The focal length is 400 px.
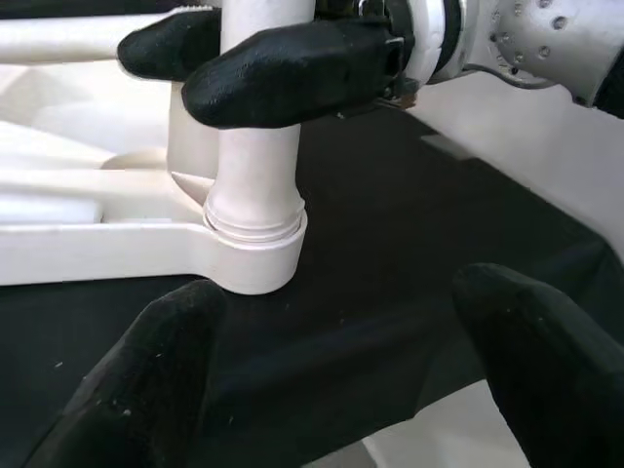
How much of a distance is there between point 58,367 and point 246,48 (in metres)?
0.166

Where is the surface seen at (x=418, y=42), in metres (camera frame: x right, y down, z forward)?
(0.036, -0.072, 0.151)

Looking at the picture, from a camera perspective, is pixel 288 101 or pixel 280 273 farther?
pixel 280 273

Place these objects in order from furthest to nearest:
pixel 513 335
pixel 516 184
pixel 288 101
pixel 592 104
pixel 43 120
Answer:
pixel 516 184 → pixel 43 120 → pixel 592 104 → pixel 288 101 → pixel 513 335

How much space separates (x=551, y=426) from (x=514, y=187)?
371 mm

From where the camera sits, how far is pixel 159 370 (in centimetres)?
6.7

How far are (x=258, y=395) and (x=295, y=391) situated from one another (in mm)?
20

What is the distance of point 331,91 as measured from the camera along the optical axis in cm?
13.0

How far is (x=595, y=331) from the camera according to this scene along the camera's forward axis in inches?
2.62

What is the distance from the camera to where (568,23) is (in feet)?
0.527

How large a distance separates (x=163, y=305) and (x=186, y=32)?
0.133 meters

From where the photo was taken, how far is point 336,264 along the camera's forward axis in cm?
26.6

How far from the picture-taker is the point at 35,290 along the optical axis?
0.687 ft

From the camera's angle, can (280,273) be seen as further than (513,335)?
Yes

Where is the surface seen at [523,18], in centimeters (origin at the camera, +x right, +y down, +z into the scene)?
(8.3, -9.0, 16.9)

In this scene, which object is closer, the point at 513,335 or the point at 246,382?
the point at 513,335

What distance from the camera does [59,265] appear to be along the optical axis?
0.202 meters

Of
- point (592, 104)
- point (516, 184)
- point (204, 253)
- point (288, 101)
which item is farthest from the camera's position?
point (516, 184)

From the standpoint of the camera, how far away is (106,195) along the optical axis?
21.8 centimetres

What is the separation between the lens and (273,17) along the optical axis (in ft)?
0.454

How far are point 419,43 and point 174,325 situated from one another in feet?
0.437

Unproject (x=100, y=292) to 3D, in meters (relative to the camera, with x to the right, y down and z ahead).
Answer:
(-0.119, 0.031, 0.215)

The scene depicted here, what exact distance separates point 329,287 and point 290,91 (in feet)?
0.501
